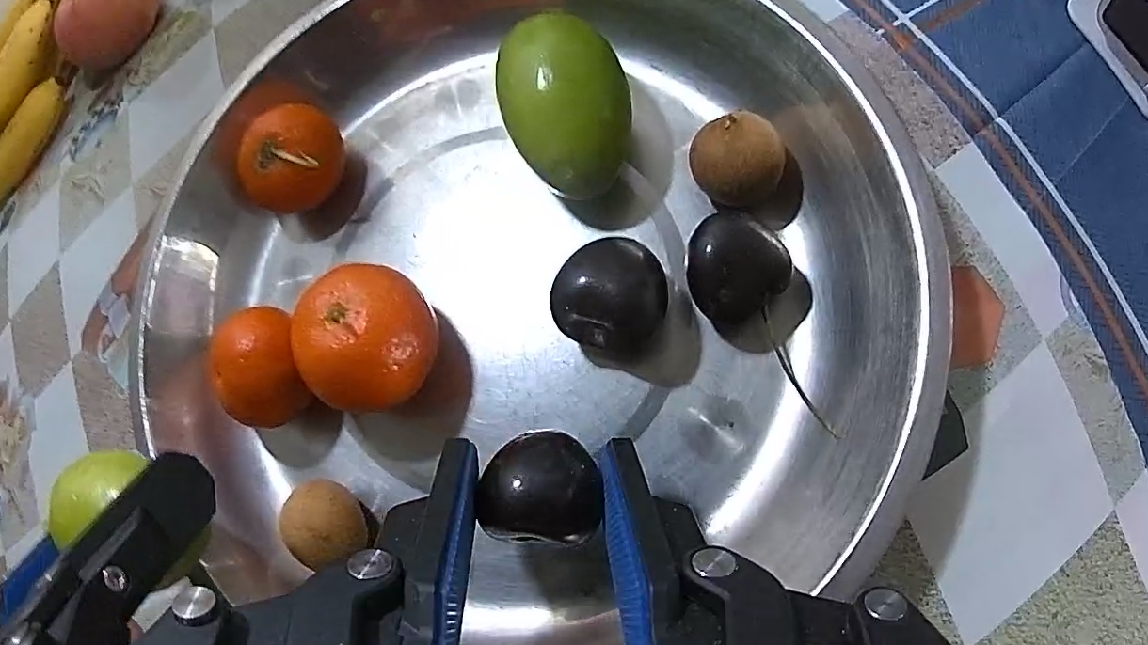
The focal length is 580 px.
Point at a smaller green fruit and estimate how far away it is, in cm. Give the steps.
Position in the image: (563, 116)
Edge pixels: (505, 126), (628, 85)
Apparent span = sqrt((628 - 505)**2 + (126 - 85)**2) = 130 px
Real span ~ 3.4 cm
Depth = focal length * real span / apparent span = 580 * 3.4 / 130 = 15.2 cm
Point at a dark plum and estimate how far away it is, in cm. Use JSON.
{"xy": [537, 496], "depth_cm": 10.9}
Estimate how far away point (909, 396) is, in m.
0.102
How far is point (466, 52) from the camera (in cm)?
18.4
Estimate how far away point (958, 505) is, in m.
0.115
